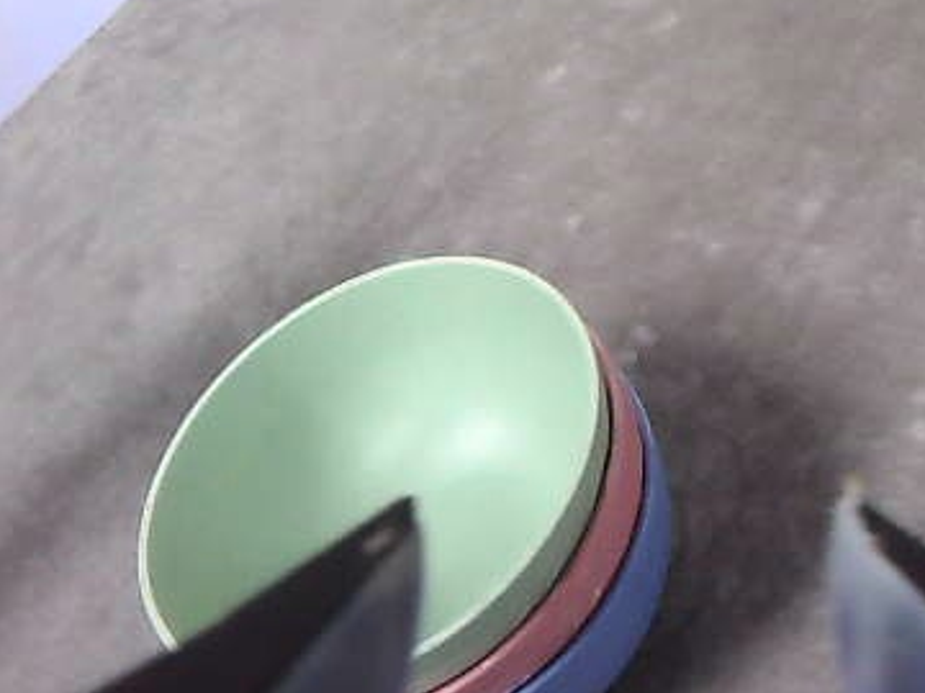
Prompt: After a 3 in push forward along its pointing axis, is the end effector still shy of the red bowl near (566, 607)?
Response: yep

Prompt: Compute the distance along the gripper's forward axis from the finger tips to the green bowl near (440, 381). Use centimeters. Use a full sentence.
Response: Along the gripper's pointing direction, the green bowl near (440, 381) lies ahead of the fingertips by 26.6 cm.

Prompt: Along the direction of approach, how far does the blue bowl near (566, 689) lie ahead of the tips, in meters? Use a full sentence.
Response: The approach-axis offset between the TCP and the blue bowl near (566, 689) is 0.161 m.

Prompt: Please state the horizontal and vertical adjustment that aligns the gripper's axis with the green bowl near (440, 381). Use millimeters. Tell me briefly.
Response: Go 68 mm left and 107 mm down.

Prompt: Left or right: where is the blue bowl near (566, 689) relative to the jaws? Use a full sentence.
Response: Relative to the end effector, the blue bowl near (566, 689) falls on the left.

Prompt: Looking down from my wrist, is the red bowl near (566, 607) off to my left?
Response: yep

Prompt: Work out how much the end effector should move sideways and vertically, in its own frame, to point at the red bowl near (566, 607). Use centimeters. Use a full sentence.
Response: It's 1.7 cm left and 12.3 cm down in the gripper's frame.

